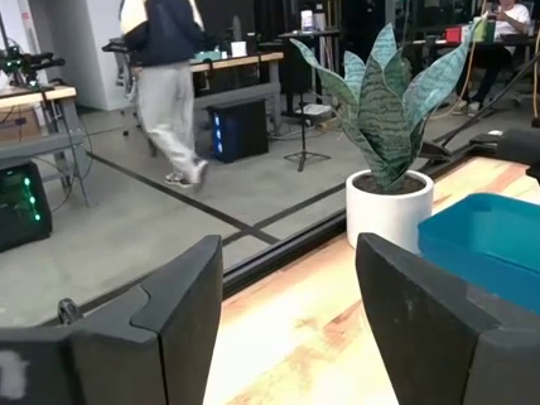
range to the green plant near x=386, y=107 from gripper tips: 0.31 meters.
